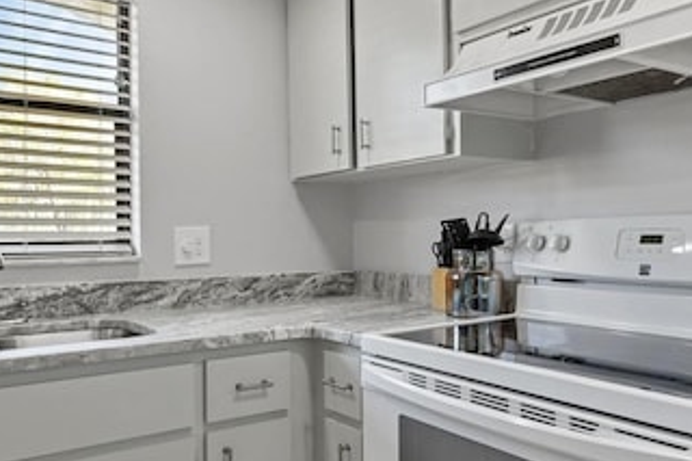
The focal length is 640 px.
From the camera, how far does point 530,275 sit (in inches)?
77.0

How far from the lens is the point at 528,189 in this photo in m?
2.04

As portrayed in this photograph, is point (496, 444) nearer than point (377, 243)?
Yes

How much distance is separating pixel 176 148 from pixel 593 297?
1.46m

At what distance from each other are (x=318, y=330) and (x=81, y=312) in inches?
32.5

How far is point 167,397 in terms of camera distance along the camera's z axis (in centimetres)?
160

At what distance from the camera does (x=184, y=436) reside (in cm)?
163

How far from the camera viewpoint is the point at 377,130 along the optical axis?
2.11 m

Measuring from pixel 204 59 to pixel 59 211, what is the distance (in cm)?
77

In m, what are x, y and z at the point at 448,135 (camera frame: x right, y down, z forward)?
(0.29, -0.27, 1.88)

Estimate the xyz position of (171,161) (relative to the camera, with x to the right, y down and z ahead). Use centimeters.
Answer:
(-63, -25, 227)

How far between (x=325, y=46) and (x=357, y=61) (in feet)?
0.65

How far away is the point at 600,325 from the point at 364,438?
2.28 feet

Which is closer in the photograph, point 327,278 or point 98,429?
point 98,429

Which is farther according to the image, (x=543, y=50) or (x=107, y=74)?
(x=107, y=74)

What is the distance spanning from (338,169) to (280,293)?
551mm

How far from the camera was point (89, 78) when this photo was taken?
84.8 inches

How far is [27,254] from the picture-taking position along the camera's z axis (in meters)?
1.99

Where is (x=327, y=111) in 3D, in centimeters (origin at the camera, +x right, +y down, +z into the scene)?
(-7, -43, 233)

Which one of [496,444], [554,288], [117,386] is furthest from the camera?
[554,288]

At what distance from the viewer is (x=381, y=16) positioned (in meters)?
2.10

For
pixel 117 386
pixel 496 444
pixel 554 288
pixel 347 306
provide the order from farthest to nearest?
pixel 347 306 > pixel 554 288 > pixel 117 386 > pixel 496 444

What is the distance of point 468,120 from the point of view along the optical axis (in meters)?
1.87
